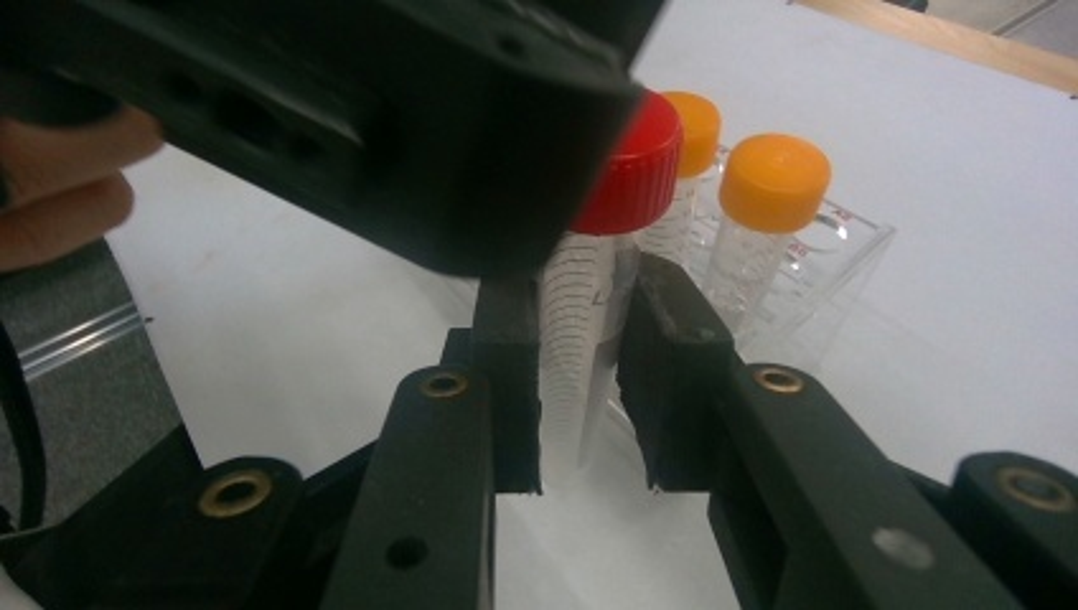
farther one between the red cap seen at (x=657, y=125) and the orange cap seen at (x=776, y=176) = orange cap
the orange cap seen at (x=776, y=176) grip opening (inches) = 0.8
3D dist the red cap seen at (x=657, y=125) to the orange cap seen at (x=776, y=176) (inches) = 2.3
